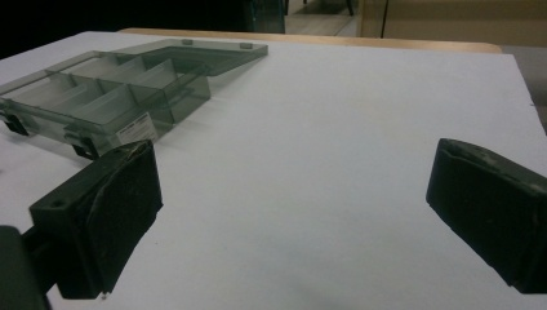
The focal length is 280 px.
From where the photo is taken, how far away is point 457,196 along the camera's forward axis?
0.082 meters

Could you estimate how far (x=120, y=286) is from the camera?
157mm

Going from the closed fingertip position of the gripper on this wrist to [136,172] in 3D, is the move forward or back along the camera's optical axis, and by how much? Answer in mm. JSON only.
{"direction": "back", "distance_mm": 33}

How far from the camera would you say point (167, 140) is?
265 millimetres

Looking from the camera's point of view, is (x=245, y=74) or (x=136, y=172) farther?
(x=245, y=74)

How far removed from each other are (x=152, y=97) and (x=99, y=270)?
0.209m

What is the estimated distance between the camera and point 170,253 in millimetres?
170

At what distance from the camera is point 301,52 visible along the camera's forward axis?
1.347 feet

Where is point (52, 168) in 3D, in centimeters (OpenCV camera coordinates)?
(-19.5, 1.1, 24.6)

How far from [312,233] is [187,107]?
19.2 centimetres

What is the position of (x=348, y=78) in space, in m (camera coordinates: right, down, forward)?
(0.090, -0.091, 0.328)

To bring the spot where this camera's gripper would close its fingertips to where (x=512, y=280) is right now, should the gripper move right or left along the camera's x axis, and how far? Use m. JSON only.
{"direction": "right", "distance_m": 0.049}

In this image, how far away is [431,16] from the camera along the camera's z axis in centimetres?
117.9

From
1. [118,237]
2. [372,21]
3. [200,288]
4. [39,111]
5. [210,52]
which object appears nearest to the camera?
[118,237]

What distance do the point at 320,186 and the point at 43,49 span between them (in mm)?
663

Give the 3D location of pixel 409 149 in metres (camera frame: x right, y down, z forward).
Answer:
(0.109, -0.005, 0.223)

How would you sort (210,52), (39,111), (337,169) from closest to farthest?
1. (337,169)
2. (39,111)
3. (210,52)

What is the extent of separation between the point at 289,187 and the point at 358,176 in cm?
5.1

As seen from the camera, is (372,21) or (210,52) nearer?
(210,52)

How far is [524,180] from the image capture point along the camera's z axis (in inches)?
2.55

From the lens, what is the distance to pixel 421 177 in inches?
7.80

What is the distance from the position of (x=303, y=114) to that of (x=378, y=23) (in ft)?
4.350

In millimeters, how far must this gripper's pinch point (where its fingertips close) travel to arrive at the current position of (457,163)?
55

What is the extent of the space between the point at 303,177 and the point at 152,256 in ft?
0.371

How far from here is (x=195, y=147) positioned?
9.87 inches

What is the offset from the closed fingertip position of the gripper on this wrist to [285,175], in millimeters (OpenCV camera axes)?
(1, 6, 101)
